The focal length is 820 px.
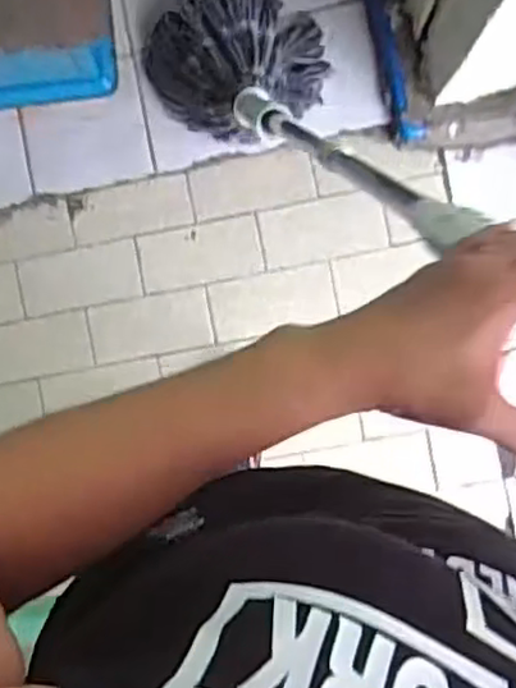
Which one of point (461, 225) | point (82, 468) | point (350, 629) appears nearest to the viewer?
point (350, 629)

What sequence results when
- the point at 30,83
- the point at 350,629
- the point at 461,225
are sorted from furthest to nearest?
the point at 30,83, the point at 461,225, the point at 350,629

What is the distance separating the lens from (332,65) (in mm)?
1305

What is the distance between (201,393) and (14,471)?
94 millimetres

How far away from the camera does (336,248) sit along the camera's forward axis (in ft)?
4.29

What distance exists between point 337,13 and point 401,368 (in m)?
1.05

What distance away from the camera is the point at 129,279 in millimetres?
1319

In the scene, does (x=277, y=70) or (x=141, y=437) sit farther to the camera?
(x=277, y=70)

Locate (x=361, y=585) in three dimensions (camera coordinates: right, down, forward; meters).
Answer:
(0.032, 0.075, 0.256)

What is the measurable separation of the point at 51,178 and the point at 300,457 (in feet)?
1.93

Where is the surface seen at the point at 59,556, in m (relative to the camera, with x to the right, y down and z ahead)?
(-0.089, 0.096, 0.357)

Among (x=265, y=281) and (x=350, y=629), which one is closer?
(x=350, y=629)

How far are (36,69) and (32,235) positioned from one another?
248 mm

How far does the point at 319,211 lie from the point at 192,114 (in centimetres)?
24.5

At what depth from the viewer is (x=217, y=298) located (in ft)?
4.34

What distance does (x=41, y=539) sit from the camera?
1.157 feet

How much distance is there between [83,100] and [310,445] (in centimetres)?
64.5

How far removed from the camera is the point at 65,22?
105.8 centimetres

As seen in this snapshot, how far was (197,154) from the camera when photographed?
4.317ft

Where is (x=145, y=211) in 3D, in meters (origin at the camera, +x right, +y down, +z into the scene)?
(-0.180, -0.209, 1.320)

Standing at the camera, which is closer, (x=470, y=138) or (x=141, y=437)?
(x=141, y=437)

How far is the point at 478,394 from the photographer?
393 millimetres

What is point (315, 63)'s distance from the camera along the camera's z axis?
130.4cm
